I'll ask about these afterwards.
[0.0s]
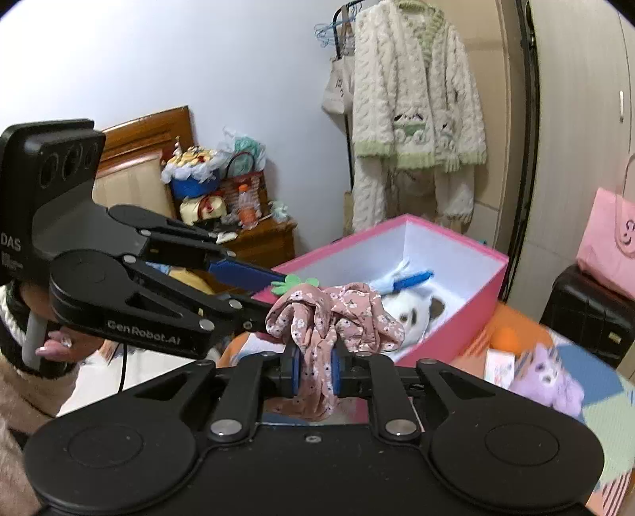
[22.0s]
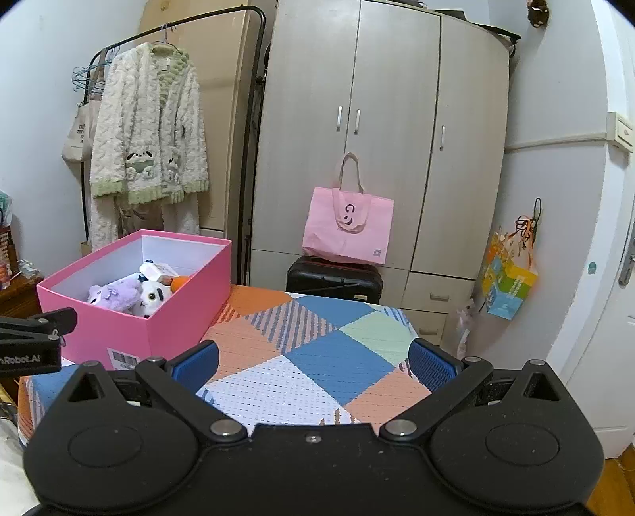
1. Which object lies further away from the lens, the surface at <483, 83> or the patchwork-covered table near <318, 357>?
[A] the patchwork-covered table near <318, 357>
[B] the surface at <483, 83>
B
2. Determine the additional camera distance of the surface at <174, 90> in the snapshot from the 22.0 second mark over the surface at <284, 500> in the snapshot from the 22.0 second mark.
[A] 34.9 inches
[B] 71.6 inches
A
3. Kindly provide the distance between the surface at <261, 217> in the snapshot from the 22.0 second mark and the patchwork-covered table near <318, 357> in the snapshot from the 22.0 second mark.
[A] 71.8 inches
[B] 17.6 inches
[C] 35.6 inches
C
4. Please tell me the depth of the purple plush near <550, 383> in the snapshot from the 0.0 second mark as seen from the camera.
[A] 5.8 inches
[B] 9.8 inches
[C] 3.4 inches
B
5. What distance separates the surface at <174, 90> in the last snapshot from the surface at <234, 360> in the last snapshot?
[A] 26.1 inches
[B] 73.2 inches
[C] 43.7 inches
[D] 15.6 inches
C
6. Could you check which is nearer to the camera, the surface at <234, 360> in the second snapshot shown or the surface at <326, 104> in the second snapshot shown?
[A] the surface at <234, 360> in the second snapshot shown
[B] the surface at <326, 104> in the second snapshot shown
A
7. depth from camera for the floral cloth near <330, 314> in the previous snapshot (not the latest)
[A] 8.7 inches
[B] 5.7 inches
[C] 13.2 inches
B
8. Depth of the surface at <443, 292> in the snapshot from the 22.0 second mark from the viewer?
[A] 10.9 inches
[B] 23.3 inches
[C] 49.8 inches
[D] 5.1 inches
C
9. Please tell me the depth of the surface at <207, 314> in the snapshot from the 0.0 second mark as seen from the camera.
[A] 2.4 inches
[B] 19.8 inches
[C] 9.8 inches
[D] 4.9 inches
D
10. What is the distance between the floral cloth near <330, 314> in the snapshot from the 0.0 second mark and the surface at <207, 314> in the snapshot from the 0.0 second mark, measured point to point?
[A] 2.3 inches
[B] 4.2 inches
A
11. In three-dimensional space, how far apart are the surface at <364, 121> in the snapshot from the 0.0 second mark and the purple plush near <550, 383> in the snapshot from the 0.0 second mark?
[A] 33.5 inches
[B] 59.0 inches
A
